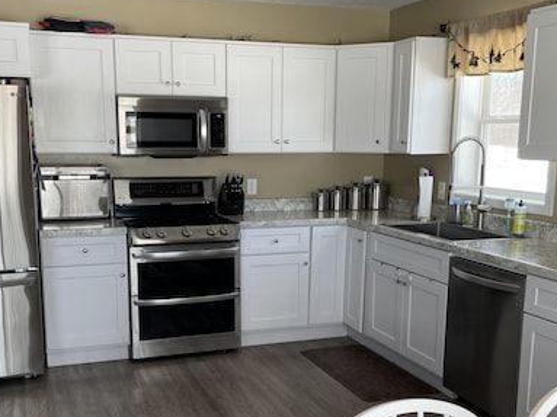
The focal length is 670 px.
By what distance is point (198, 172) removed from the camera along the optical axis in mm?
5087

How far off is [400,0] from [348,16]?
46cm

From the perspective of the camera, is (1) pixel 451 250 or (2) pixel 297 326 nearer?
(1) pixel 451 250

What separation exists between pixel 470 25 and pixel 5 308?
3.40 m

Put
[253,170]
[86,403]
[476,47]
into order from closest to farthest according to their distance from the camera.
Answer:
[86,403] < [476,47] < [253,170]

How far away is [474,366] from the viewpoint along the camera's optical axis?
3.59m

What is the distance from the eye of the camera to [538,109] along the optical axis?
350cm

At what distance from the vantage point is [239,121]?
16.2 ft

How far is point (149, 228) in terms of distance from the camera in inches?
172

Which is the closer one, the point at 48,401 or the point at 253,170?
the point at 48,401

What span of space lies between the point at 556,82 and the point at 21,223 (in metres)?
3.01

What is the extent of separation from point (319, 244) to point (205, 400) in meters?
1.54

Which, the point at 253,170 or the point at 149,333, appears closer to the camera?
the point at 149,333

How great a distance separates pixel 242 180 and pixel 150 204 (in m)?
0.77

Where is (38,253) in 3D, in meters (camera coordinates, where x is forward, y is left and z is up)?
(4.01, 1.45, -0.27)

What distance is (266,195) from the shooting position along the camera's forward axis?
535 centimetres

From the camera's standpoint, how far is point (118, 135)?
455cm

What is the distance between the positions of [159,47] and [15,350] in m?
2.21

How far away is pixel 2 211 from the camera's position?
388 centimetres

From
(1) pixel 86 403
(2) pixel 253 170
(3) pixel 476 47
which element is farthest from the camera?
(2) pixel 253 170

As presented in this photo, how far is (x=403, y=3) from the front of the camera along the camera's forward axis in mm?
5265

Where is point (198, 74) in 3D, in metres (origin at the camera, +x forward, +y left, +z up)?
(4.77, 0.56, 0.93)

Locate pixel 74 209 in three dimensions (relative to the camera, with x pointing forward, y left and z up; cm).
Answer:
(454, 138, -1)
